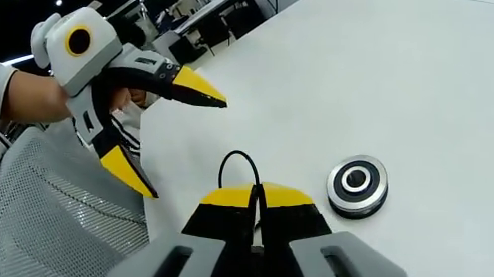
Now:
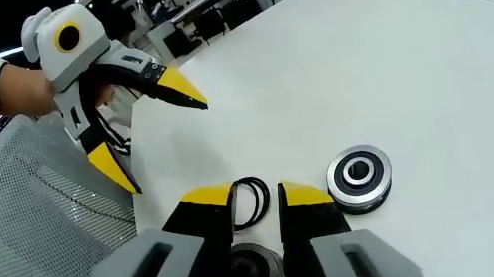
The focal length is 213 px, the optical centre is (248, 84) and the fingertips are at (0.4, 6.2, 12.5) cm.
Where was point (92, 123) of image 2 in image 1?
[105, 126]
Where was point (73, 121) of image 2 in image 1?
[86, 125]
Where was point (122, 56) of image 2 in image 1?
[135, 58]
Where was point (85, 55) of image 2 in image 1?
[97, 59]
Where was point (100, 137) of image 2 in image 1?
[114, 140]
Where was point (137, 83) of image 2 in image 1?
[152, 84]
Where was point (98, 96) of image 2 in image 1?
[111, 100]
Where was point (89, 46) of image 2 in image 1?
[101, 49]
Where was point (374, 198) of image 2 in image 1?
[370, 204]
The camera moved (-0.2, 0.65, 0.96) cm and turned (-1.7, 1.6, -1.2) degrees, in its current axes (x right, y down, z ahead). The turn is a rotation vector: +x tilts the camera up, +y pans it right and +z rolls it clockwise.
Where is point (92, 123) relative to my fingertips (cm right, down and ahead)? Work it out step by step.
Match in image 1: (105, 126)
Lens distortion: too large to triangulate
Estimated depth ≈ 14.2 cm
Right of the camera ≈ -13.2 cm
Down from the camera ≈ 3.3 cm
Offset = (right, down, depth) − fingertips = (-13.2, 3.3, 14.2) − (0.4, 6.2, 12.5) = (-13.6, -2.9, 1.7) cm
Between the fingers? no
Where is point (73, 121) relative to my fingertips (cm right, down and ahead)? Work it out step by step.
Match in image 1: (86, 125)
Lens distortion: too large to triangulate
Estimated depth ≈ 13.8 cm
Right of the camera ≈ -15.4 cm
Down from the camera ≈ 3.3 cm
Offset = (right, down, depth) − fingertips = (-15.4, 3.3, 13.8) − (0.4, 6.2, 12.5) = (-15.8, -2.9, 1.3) cm
Between the fingers? no
